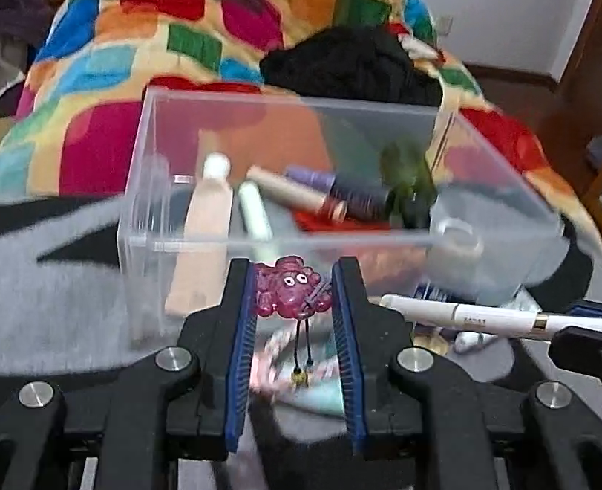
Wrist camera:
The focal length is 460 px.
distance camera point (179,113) 0.315 m
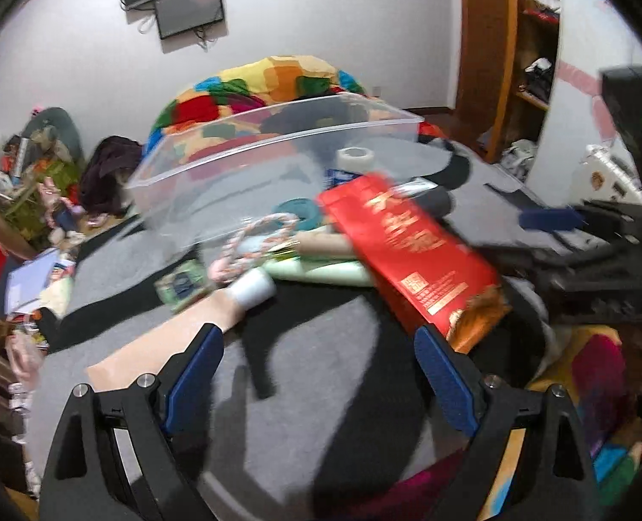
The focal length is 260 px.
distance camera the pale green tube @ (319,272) 0.162 m
